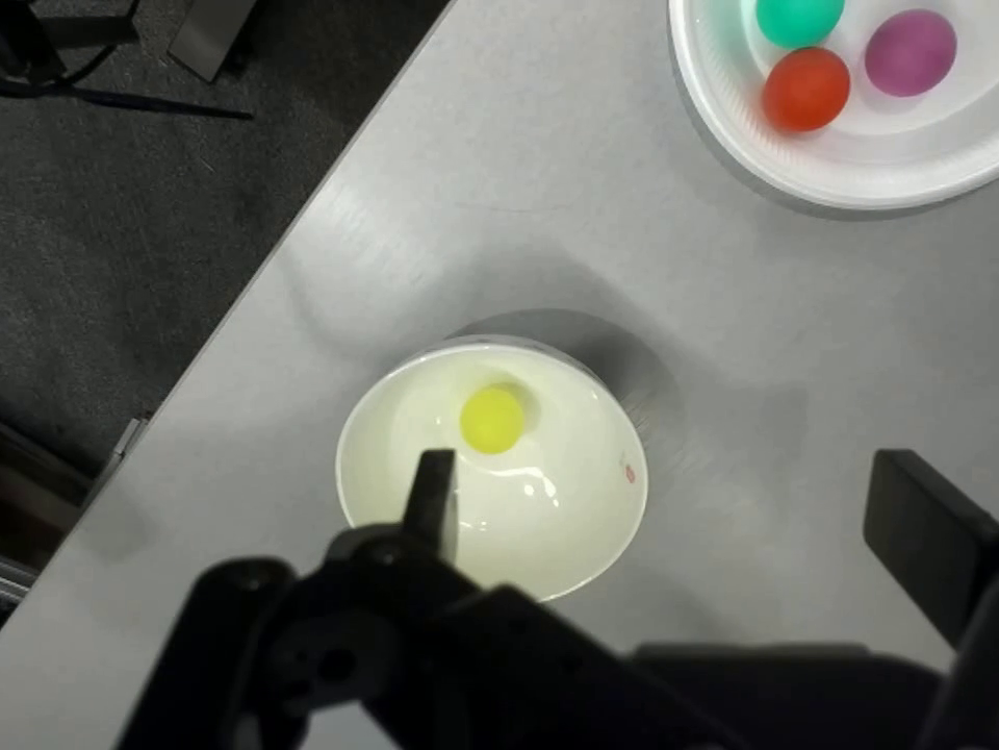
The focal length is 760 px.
I'd like to know the width of the orange ball at (x=805, y=92). Use mm. Digits only.
40
From the white plate at (x=907, y=152), how far is the orange ball at (x=805, y=92)? Use mm. Digits only.
74
What depth would a depth sensor at the camera report for the white plate at (x=907, y=152)? Use mm. Digits only.
397
